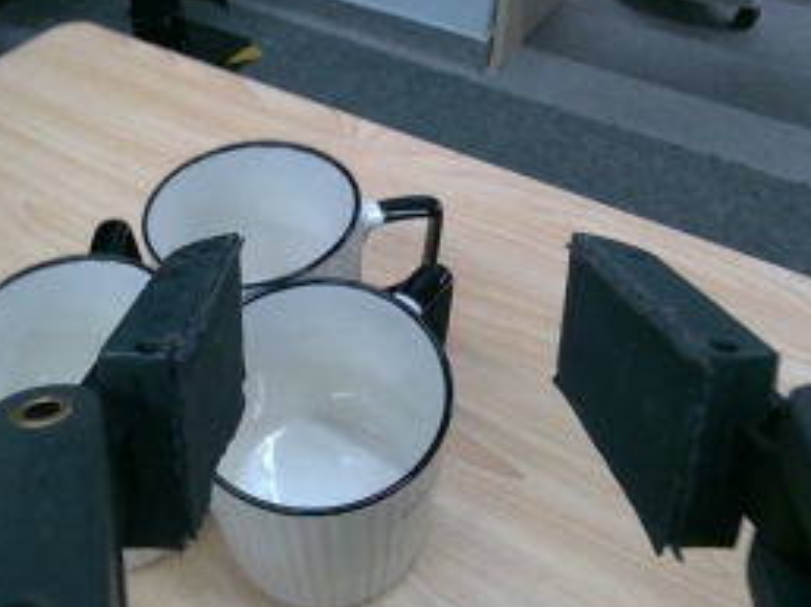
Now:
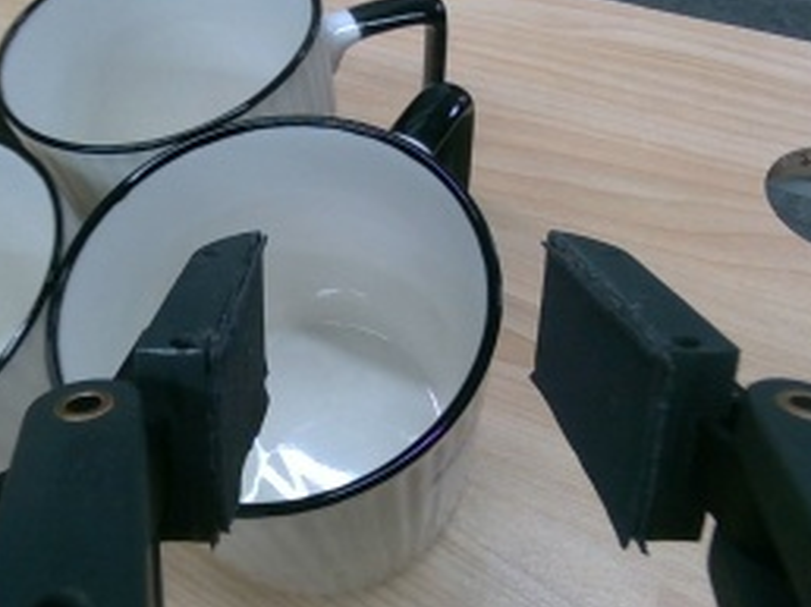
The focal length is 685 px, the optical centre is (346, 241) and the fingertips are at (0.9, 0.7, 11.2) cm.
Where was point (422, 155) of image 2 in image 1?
[411, 310]
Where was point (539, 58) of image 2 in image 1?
[514, 233]
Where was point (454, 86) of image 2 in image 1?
[441, 266]
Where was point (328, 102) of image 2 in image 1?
[357, 269]
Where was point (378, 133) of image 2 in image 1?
[382, 293]
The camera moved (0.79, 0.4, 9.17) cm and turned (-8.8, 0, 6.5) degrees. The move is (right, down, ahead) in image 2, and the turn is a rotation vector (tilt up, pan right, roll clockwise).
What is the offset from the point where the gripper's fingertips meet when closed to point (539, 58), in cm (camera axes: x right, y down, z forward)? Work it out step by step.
Same point in image 1: (514, 233)
Lens distortion: small
Corrected for the turn = (514, 233) rotated by (8.8, 0, -6.5) degrees = (509, 108)
Shift in y = 108 - 58 = 50 px
Pixels from centre = 108 - 241 = -133 px
Depth = (focal length × move down - pixels from centre × move ahead) / shift = (685 × 0.4 - (-133) × 9.17) / 50 = (274 - (-1219.61)) / 50 = 1493.61 / 50 = 29.9 cm
Right of the camera = (x - centre x) × depth / focal length = (539 - 346) × 29.9 / 685 = 8.4 cm
Down from the camera = (y - centre y) × depth / focal length = (58 - 241) × 29.9 / 685 = -8.0 cm
From the fingertips = (right, down, depth) - fingertips = (8.4, -8.0, 29.9) - (0.9, 0.7, 11.2) = (7.5, -8.7, 18.7) cm
Between the fingers? no
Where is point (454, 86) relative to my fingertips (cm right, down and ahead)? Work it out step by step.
Same point in image 1: (441, 266)
Lens distortion: small
Corrected for the turn = (441, 266) rotated by (8.8, 0, -6.5) degrees = (438, 150)
Shift in y = 150 - 86 = 64 px
Pixels from centre = 150 - 241 = -91 px
Depth = (focal length × move down - pixels from centre × move ahead) / shift = (685 × 0.4 - (-91) × 9.17) / 64 = (274 - (-834.47)) / 64 = 1108.47 / 64 = 17.3 cm
Right of the camera = (x - centre x) × depth / focal length = (454 - 346) × 17.3 / 685 = 2.7 cm
Down from the camera = (y - centre y) × depth / focal length = (86 - 241) × 17.3 / 685 = -3.9 cm
From the fingertips = (right, down, depth) - fingertips = (2.7, -3.9, 17.3) - (0.9, 0.7, 11.2) = (1.8, -4.6, 6.1) cm
Between the fingers? no
